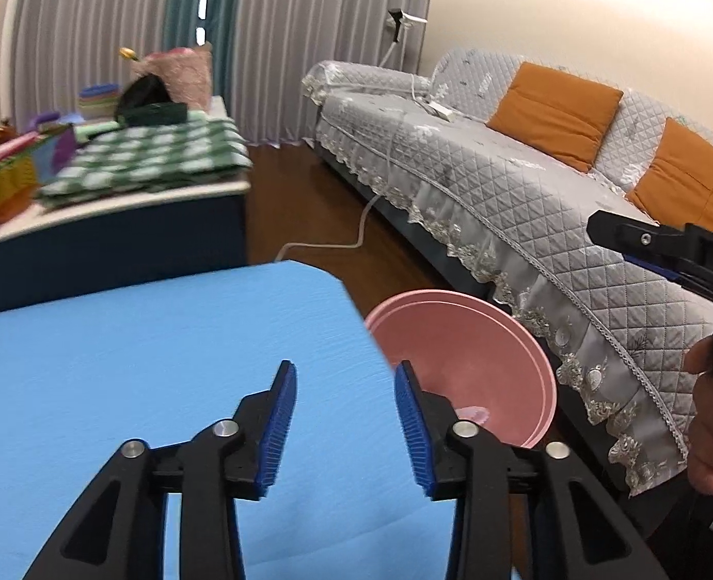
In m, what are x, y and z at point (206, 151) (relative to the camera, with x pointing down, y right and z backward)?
(-0.161, -0.173, -0.314)

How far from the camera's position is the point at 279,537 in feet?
0.50

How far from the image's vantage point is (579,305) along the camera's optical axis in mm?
474

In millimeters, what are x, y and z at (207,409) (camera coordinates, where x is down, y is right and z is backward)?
(93, -115, -214)

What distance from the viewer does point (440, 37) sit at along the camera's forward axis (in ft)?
5.34

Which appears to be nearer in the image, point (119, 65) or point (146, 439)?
point (146, 439)

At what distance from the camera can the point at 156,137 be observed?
1.255 feet

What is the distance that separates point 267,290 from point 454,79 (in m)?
1.74

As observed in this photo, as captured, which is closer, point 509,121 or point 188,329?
point 188,329

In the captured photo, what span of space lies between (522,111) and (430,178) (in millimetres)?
639

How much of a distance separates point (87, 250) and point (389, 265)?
811 millimetres

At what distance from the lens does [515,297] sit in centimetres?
62.4

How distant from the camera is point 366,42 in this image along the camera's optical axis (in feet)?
5.69

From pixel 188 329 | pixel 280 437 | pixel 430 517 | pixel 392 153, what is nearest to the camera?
pixel 280 437

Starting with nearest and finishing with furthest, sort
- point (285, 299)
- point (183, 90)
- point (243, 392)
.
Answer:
1. point (243, 392)
2. point (285, 299)
3. point (183, 90)

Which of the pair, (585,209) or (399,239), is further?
(399,239)

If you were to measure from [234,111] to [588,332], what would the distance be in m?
2.14

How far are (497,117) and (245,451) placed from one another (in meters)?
1.42

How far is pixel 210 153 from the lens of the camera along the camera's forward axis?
30.9 centimetres

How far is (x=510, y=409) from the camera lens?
38.6 cm

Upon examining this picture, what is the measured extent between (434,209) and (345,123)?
69.7 cm

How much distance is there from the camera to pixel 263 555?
139mm

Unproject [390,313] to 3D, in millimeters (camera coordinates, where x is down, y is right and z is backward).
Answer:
(30, 43, -402)
